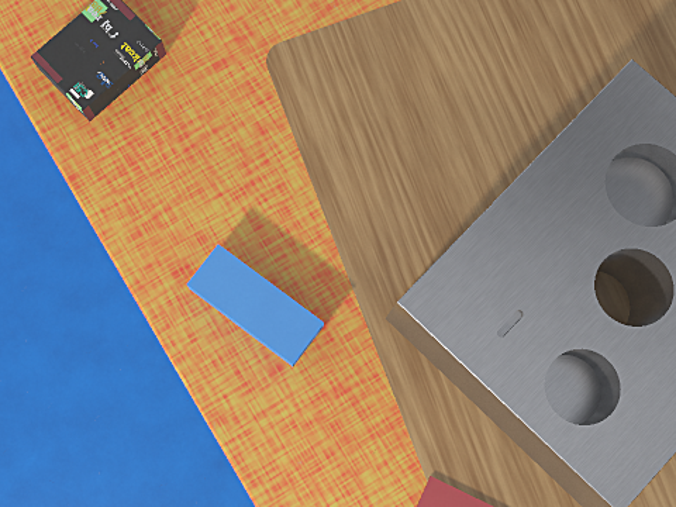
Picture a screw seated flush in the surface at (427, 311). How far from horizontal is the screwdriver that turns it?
90°

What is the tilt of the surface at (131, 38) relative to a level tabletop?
0°

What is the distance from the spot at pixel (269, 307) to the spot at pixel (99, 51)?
8 in

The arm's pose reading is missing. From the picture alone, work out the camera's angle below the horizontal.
78°

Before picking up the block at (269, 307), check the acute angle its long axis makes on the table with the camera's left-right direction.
36°

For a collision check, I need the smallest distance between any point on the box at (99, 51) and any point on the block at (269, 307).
5 in

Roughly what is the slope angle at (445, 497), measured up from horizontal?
0°

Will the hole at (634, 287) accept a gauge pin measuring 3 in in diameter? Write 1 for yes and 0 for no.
0

